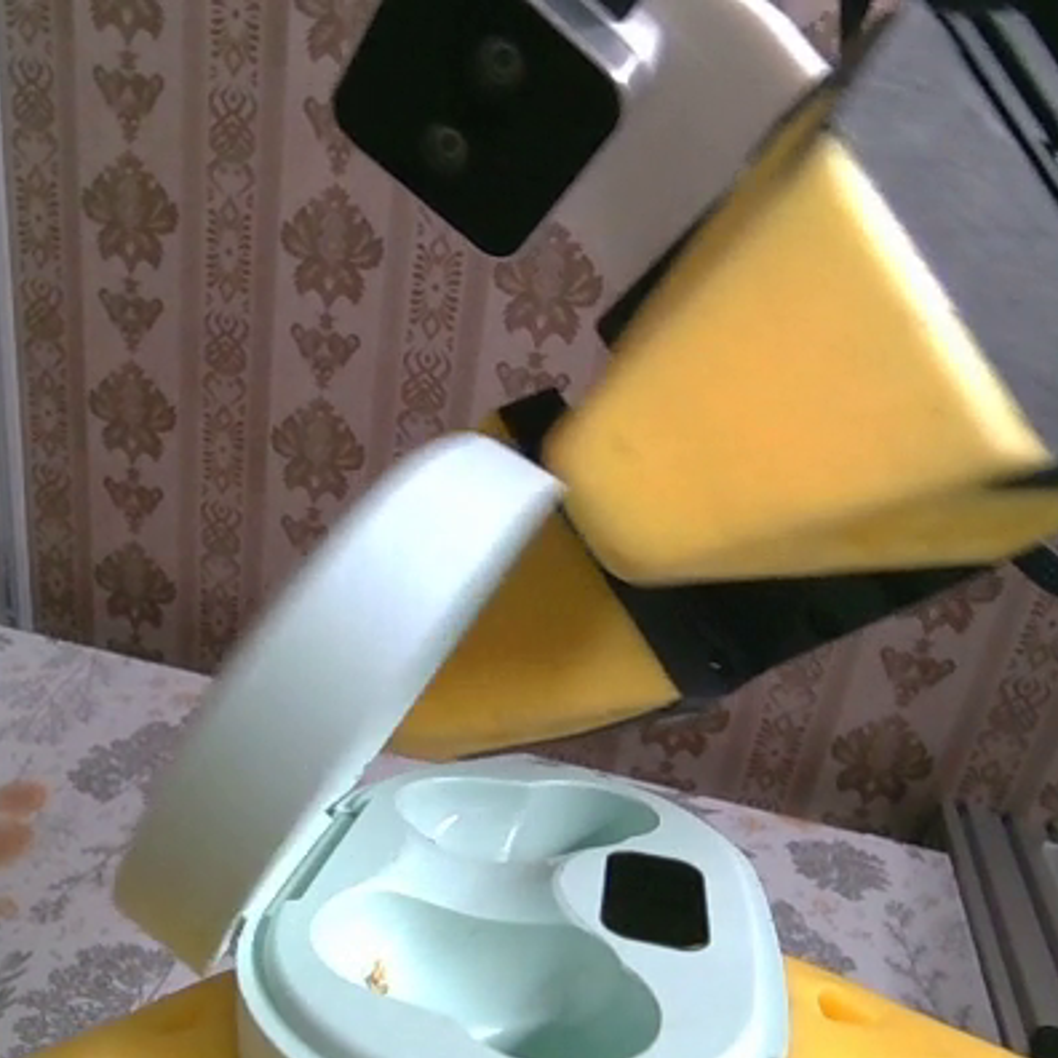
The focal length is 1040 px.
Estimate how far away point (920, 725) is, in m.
0.699
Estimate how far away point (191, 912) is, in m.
0.075
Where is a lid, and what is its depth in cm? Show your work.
Location: (327, 674)
Edge pixels: (250, 634), (389, 734)
Size in the image = sqrt((389 - 250)^2 + (734 - 634)^2) = 171 px
Actual size ≈ 1.2 cm
Distance from the camera = focal length * actual size / size in the image = 1040 * 1.2 / 171 = 7.3 cm
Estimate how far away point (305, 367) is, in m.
0.697
